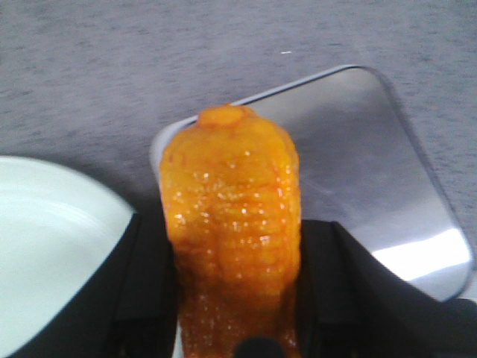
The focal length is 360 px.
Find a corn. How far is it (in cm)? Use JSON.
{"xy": [229, 168], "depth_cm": 9.2}
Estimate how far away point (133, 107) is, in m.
0.233
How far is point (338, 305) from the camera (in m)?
0.082
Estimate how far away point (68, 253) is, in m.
0.199
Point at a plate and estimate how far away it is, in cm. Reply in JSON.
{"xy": [63, 221], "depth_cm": 20.0}
